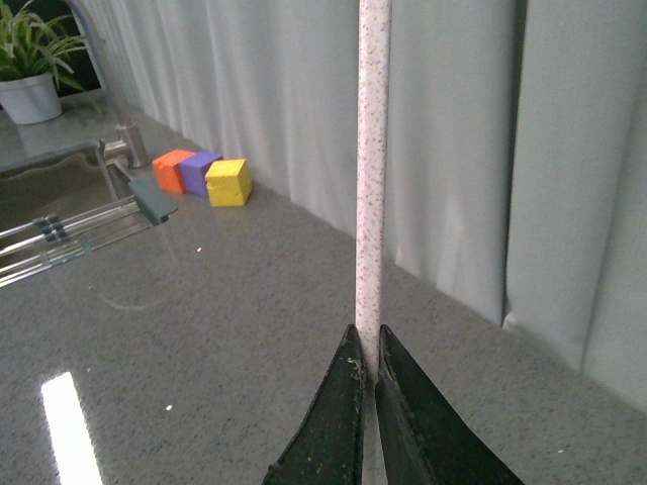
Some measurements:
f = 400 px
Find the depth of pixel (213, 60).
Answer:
724 mm
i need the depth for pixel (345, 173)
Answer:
549 mm
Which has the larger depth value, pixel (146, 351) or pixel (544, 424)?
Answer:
Pixel (146, 351)
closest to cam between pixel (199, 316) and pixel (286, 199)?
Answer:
Pixel (199, 316)
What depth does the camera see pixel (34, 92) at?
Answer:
1164 mm
